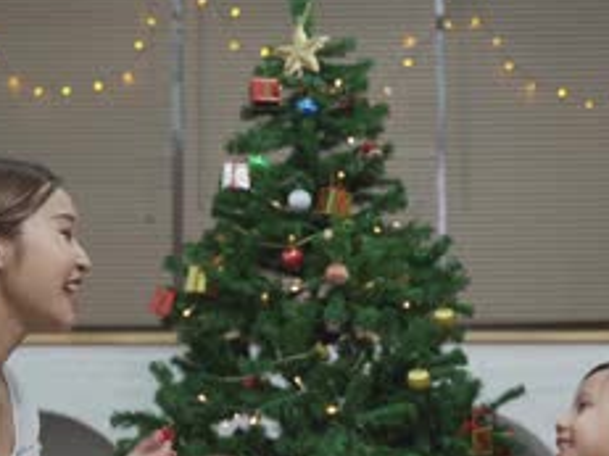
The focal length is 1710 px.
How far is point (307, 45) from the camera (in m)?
4.559
